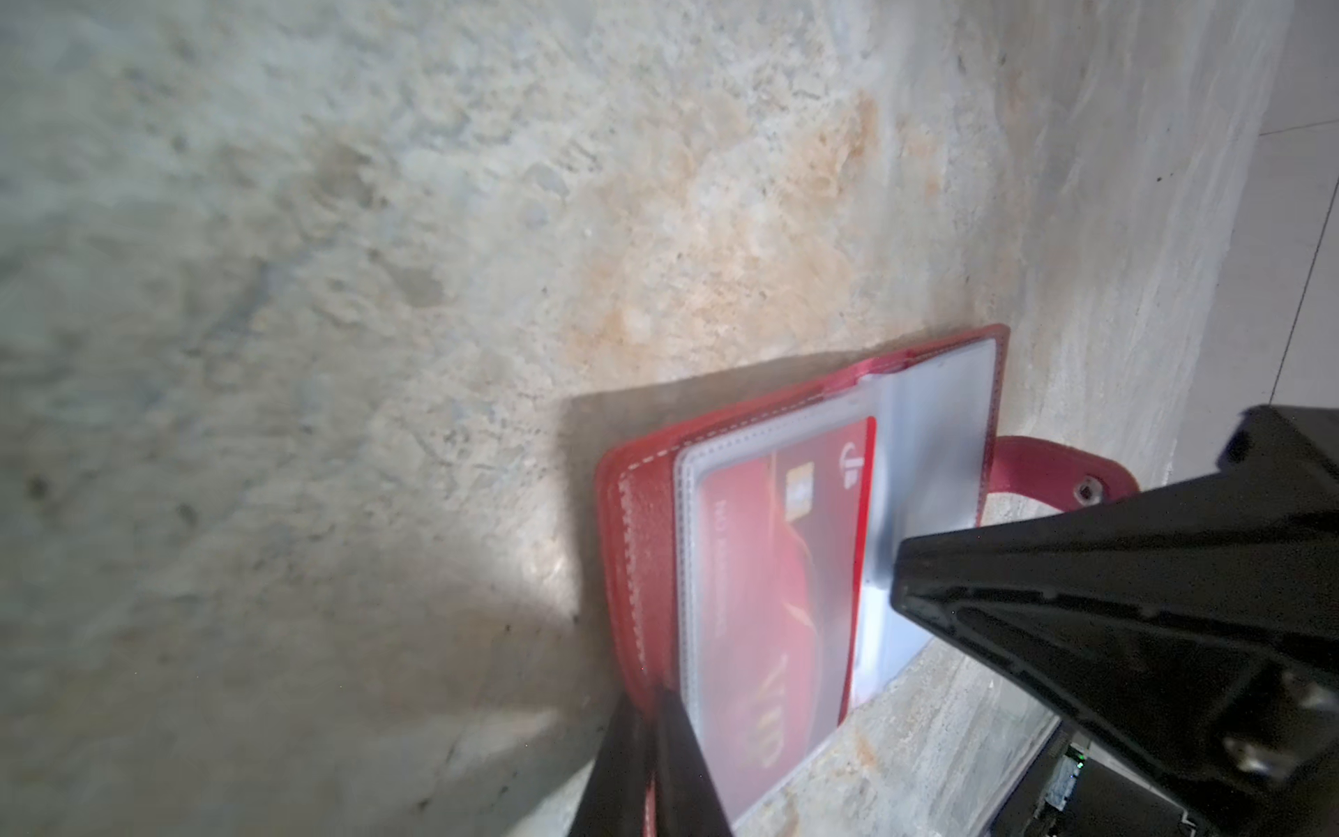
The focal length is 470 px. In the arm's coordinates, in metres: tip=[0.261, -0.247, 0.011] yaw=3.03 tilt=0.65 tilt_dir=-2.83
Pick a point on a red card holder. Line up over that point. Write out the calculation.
Red card holder: pixel (630, 507)
Going straight down, the gripper lands at: (637, 706)
Error right in the image ≈ -0.005 m
Error up in the image ≈ 0.043 m
Image right, in the arm's axes = (cos(yaw), sin(yaw)) = (cos(3.03), sin(3.03)) = (-0.994, 0.111)
Image up, in the arm's axes = (-sin(yaw), cos(yaw)) = (-0.111, -0.994)
Move = error right × image right + error up × image up = -0.005 × (-0.994, 0.111) + 0.043 × (-0.111, -0.994) = (0.000, -0.043) m
Goal = tip + move = (0.261, -0.247) + (0.000, -0.043) = (0.261, -0.290) m
Distance to move = √(0.000² + (-0.043)²) = 0.043 m
Already lined up (within 0.02 m)? 0.043 ≥ 0.02, so no
